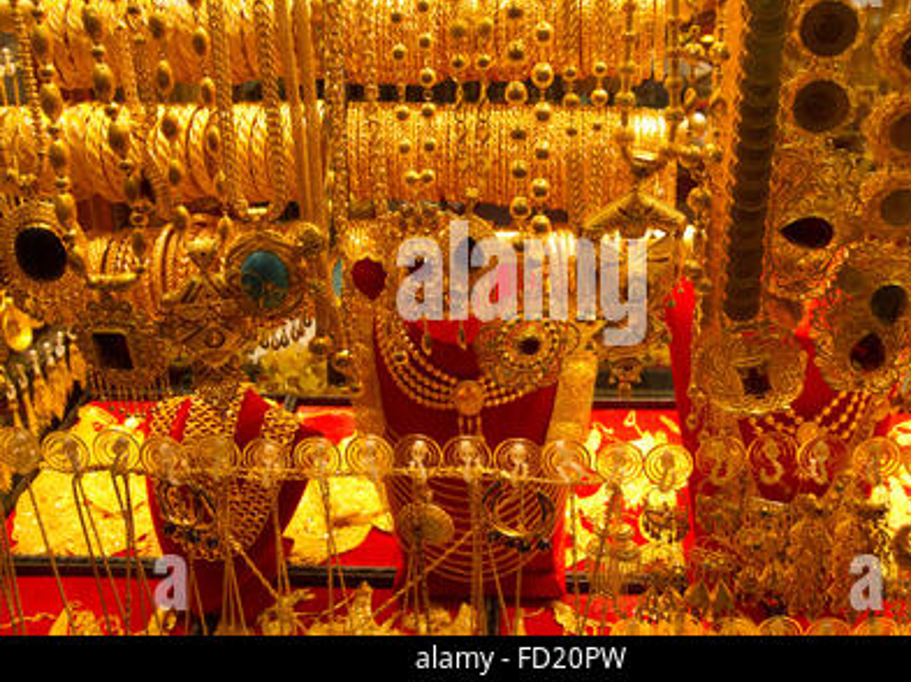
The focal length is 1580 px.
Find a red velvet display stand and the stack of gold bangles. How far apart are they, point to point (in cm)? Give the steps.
Red velvet display stand: at (492, 432), depth ≈ 147.1 cm
Stack of gold bangles: at (374, 5), depth ≈ 151.5 cm
Difference across the image ≈ 42.1 cm
Depth difference = 151.5 − 147.1 = 4.4 cm
Distance = √(difference across the image² + depth difference²) = √(42.1² + 4.4²) = 42.3 cm
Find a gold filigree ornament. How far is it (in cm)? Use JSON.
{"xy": [805, 223], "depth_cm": 121.0}
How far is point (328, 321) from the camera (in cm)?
132.6
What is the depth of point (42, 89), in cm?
127.3
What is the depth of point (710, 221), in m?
1.269
